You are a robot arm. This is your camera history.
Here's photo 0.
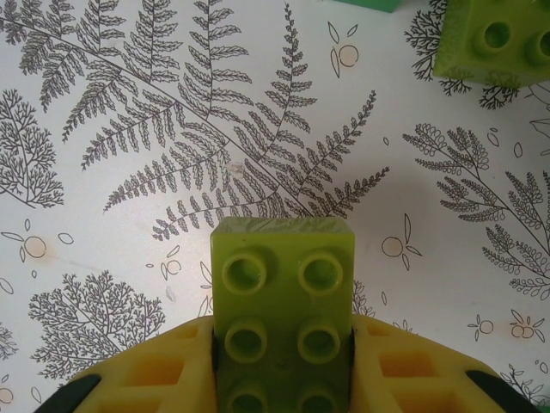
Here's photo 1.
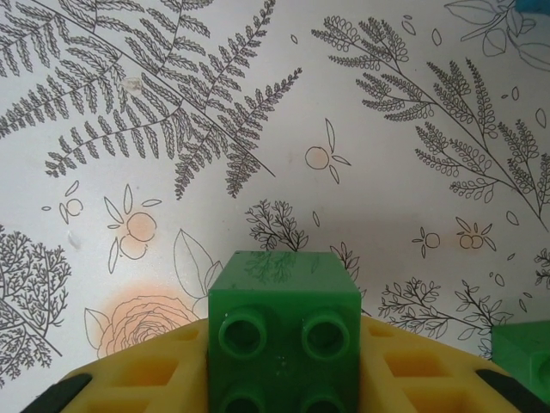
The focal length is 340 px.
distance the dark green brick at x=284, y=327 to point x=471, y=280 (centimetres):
8.7
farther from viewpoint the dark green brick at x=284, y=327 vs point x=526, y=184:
point x=526, y=184
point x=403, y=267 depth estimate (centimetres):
12.3
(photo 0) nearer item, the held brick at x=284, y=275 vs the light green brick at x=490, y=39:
held brick
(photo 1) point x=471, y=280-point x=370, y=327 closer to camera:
point x=370, y=327
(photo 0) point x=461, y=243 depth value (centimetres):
13.0
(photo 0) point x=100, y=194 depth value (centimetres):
13.1
